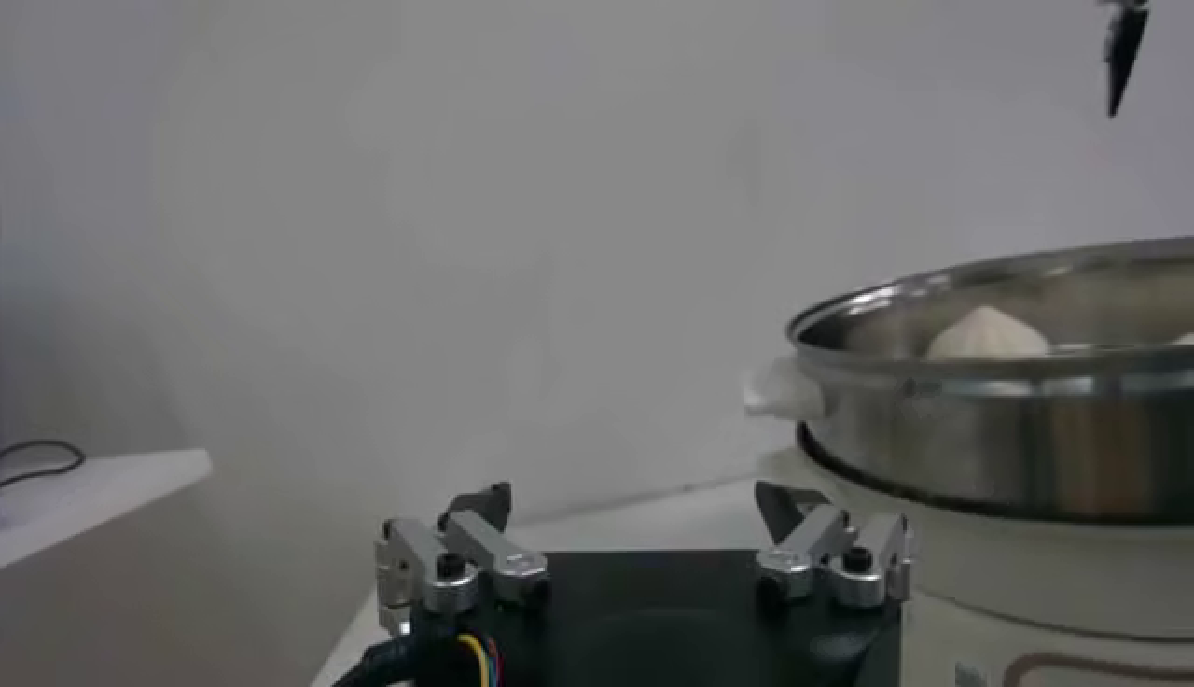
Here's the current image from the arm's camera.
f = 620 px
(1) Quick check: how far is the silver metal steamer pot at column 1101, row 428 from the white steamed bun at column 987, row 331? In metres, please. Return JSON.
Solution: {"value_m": 0.160}
